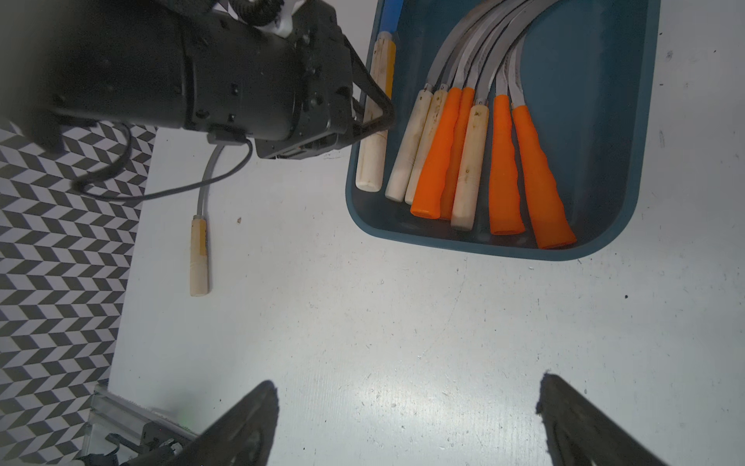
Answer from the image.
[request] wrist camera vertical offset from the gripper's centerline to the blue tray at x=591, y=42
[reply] The TCP, moving up or down in the tool frame to center on the blue tray, needs to go 134 millimeters up.
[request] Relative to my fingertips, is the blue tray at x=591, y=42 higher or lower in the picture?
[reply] In the picture, the blue tray at x=591, y=42 appears higher than the fingertips.
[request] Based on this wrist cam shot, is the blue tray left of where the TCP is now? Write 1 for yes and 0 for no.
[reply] 0
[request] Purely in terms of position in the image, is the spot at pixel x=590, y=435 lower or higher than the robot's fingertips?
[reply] In the image, the spot at pixel x=590, y=435 appears lower than the robot's fingertips.
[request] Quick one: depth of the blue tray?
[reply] Seen from the camera, the blue tray lies at a depth of 258 millimeters.
